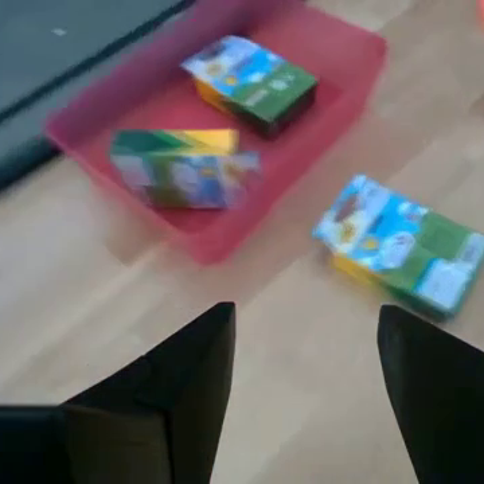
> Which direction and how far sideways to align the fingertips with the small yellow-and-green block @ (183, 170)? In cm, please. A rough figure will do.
left 8 cm
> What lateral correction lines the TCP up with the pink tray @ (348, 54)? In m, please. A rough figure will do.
right 0.07 m
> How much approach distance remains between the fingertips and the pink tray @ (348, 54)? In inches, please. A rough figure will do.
14 in
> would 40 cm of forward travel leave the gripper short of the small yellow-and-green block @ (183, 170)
no
